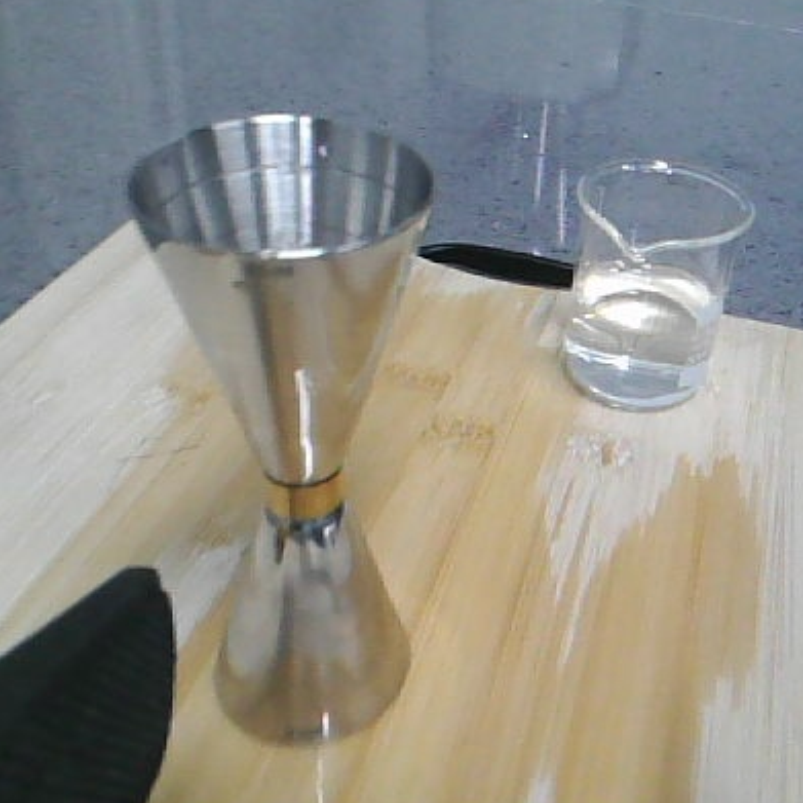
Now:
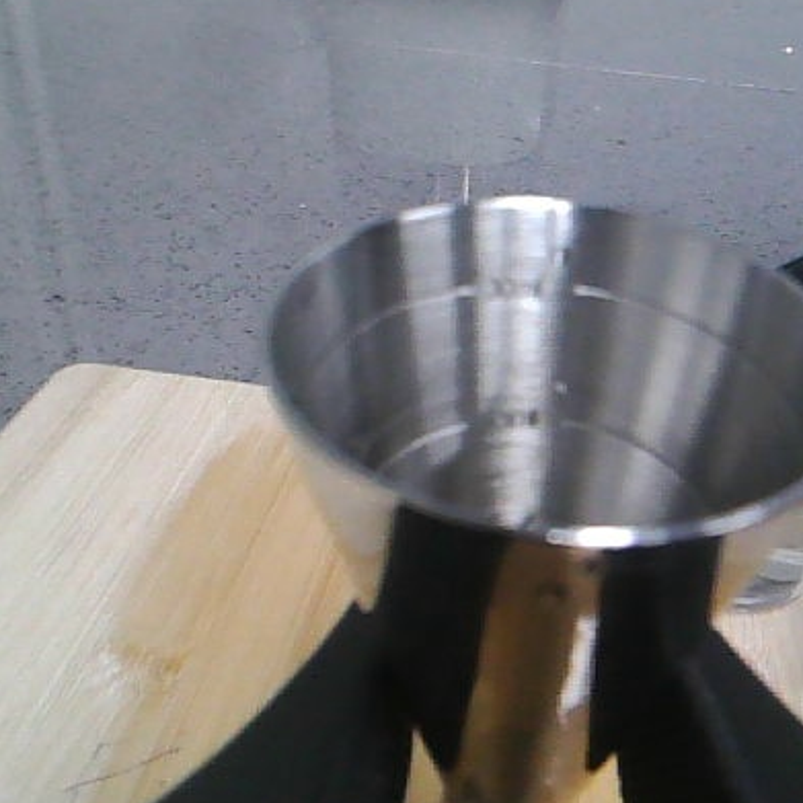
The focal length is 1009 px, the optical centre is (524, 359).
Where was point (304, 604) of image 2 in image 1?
hidden
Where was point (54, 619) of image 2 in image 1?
[124, 363]
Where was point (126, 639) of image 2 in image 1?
[173, 379]
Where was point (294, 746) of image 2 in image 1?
on the gripper
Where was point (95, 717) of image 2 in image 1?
[144, 422]
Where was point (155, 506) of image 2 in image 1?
hidden
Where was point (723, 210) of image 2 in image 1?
[735, 136]
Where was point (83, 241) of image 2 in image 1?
[181, 121]
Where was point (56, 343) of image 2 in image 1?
hidden
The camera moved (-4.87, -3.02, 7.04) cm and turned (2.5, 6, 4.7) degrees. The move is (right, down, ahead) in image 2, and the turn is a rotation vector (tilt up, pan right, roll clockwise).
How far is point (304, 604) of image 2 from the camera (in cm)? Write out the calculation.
In image 1: hidden, so can't triangulate
Depth by eye ≈ 22.7 cm
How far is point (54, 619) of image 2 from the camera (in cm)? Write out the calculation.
In image 1: (124, 363)
Lens distortion: small
Without the rotation = (124, 363) rotated by (-2.5, -6, -4.7) degrees = (-1, 447)
Shift in y = 447 − 619 = -172 px
Pixels from centre = 447 − 359 = 88 px
Depth = (focal length × move down − pixels from centre × move ahead) / shift = (1009 × (-3.02) − 88 × 7.04) / (-172) = (-3047.18 − 619.52) / (-172) = -3666.7 / (-172) = 21.3 cm
